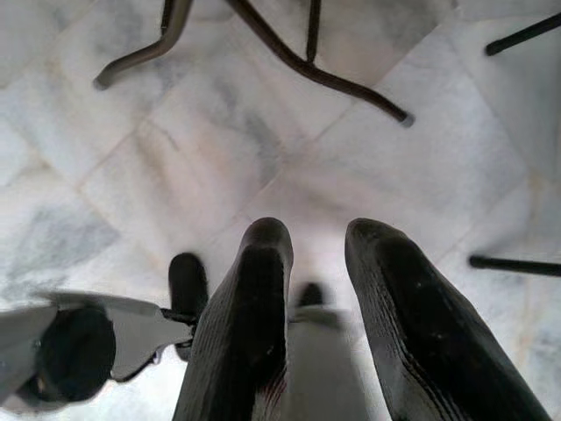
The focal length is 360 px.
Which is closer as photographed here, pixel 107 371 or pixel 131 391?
pixel 107 371

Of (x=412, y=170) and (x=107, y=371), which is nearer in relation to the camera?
(x=107, y=371)

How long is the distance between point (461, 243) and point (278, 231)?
65.7 centimetres

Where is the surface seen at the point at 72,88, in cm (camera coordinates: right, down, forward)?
(-42.4, -24.2, 71.9)

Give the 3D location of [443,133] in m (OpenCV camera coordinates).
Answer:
(0.310, -0.139, 0.671)

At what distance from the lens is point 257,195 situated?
0.669m

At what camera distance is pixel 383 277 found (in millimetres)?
69

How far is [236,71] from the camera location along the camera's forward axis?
0.698 m

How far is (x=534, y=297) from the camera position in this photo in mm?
645

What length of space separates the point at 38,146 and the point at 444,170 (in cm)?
79.8

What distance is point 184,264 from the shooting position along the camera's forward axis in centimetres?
51.0

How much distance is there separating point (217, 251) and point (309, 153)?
0.825ft

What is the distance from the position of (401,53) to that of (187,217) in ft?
1.719

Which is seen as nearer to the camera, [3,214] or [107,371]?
[107,371]

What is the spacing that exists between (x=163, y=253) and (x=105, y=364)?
1.131 feet

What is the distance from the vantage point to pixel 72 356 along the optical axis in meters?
0.306

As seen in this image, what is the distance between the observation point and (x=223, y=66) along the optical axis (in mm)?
701

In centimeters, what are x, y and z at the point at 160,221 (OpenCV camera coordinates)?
(-22.7, 2.8, 67.3)

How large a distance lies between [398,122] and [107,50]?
60.4 centimetres

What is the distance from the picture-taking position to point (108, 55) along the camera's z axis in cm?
72.3

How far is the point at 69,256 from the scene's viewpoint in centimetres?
67.7
